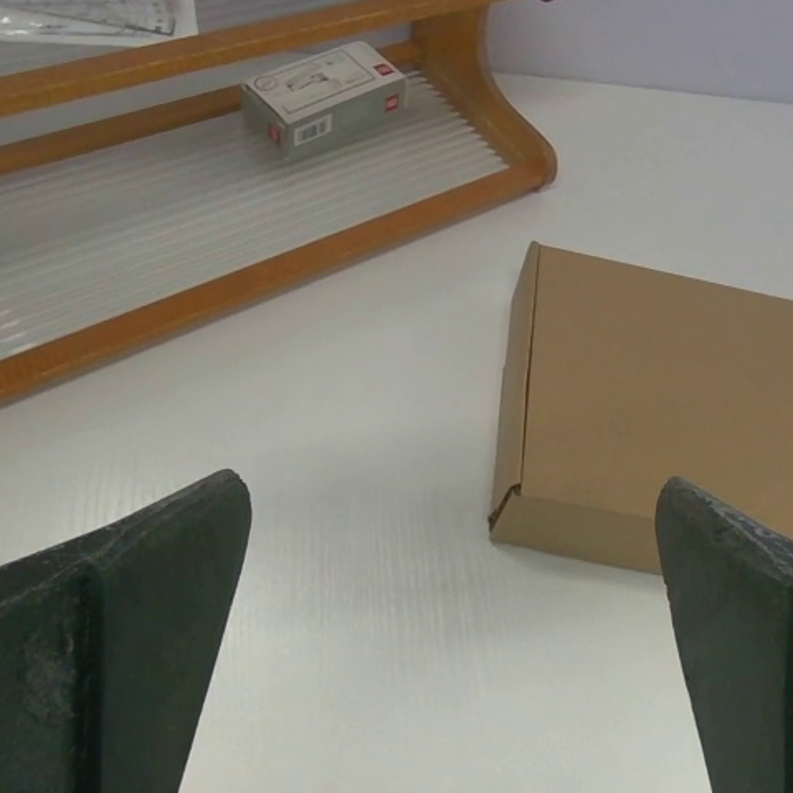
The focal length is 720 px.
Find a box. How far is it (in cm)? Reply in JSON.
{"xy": [318, 99], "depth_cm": 51.5}
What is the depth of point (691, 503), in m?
0.125
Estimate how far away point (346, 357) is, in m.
0.462
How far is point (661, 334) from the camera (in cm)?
44.4
